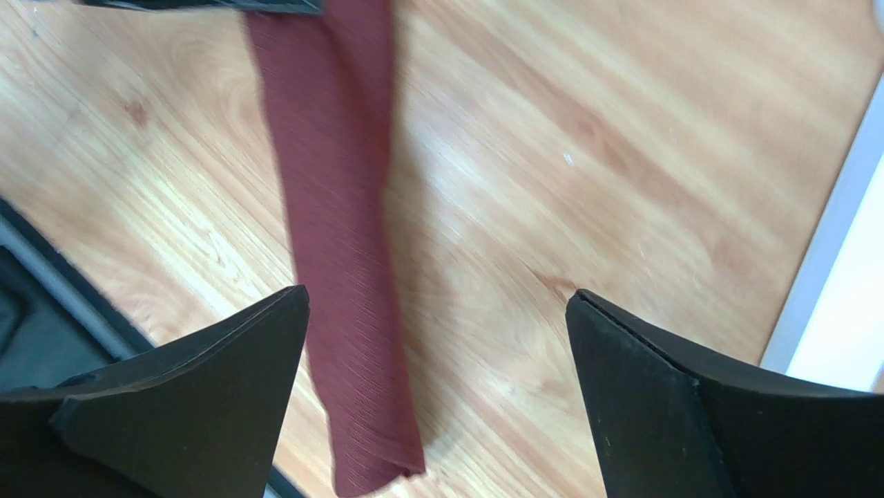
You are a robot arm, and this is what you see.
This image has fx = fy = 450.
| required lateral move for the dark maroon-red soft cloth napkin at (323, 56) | left |
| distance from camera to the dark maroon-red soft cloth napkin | 8.5 in |
